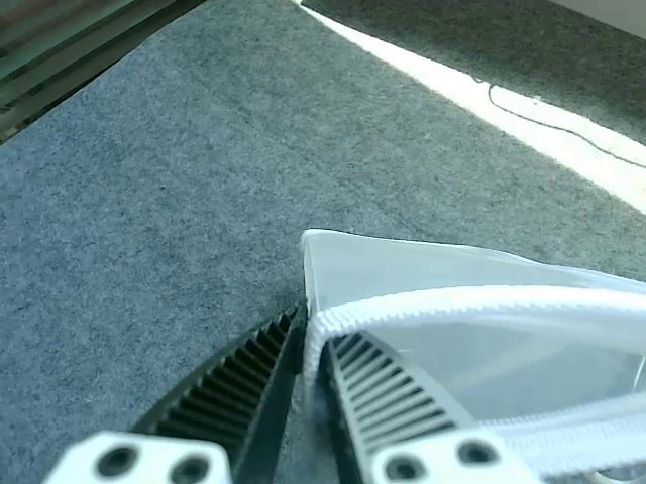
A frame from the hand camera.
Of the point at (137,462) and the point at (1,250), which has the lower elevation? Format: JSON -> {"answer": "point at (1,250)"}
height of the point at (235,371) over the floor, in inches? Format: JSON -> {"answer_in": 7.9}
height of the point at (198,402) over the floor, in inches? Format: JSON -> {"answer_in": 8.3}
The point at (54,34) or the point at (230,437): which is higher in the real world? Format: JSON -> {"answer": "point at (230,437)"}
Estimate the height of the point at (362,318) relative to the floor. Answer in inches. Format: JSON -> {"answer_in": 7.6}
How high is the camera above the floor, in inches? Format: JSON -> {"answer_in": 12.1}
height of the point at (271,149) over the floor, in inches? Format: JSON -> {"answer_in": 0.0}
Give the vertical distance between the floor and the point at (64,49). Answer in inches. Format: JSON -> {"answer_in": 0.9}
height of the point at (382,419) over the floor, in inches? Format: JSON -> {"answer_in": 8.4}
